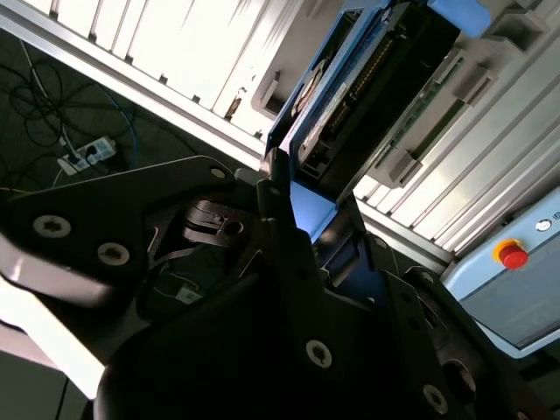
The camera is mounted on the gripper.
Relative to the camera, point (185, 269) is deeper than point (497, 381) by 59.7 inches.
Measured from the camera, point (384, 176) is 16.4 inches away.
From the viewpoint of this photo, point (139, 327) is 2.7 inches away.
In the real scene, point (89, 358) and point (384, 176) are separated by 15.6 inches, point to point.
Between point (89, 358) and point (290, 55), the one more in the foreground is point (89, 358).
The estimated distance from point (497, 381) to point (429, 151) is 14.2 inches.
